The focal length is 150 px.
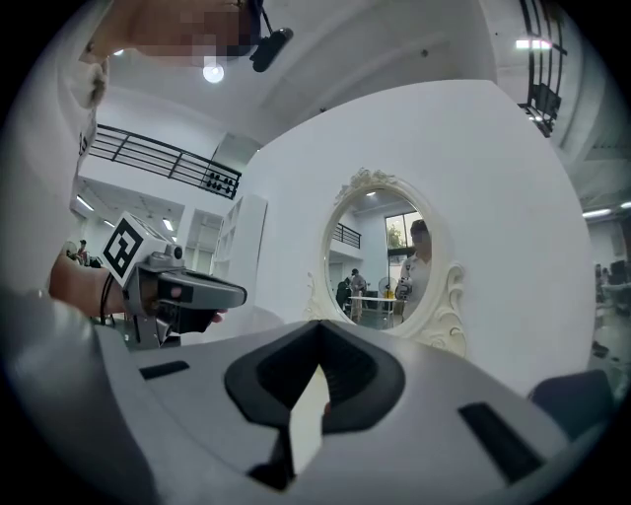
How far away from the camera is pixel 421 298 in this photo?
37.3cm

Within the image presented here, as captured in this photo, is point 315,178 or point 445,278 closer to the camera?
point 445,278

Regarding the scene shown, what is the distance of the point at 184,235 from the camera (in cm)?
191.3

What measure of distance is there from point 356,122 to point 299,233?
74.0 centimetres

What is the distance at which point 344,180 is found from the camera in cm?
67.3

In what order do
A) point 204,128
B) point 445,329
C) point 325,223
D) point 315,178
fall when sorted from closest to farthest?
1. point 445,329
2. point 325,223
3. point 315,178
4. point 204,128

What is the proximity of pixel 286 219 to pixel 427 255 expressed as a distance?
2.759 feet

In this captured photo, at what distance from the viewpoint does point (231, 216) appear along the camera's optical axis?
1.484 m

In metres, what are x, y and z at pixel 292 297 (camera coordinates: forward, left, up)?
(0.788, 0.138, -0.259)

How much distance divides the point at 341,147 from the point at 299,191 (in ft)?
1.253

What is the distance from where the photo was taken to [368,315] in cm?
50.7

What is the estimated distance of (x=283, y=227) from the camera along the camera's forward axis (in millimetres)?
995

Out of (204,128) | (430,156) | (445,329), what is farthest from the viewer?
(204,128)

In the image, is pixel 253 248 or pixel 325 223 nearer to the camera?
pixel 325 223

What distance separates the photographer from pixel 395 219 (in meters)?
0.499

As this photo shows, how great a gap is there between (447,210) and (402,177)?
19.8cm

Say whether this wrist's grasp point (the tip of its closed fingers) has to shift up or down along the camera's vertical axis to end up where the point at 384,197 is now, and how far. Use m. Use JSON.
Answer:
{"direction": "up", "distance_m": 0.254}

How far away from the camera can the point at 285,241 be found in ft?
3.102

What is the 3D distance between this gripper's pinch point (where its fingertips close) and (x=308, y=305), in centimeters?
61.7

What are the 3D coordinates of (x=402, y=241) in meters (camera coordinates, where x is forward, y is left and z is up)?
(0.472, -0.293, 0.031)

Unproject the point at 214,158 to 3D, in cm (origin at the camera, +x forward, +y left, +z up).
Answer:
(228.3, 200.1, 178.5)

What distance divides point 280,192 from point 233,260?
0.681m

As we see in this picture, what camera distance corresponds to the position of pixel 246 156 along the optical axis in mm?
2725

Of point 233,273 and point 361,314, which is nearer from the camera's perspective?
point 361,314

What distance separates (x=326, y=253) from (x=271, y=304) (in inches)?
21.43

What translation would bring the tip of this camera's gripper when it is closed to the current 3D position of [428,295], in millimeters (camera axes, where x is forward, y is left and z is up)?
(245, -317, -74)

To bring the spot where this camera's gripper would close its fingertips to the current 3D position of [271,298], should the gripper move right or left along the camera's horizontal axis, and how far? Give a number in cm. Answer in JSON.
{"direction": "left", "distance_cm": 29.9}
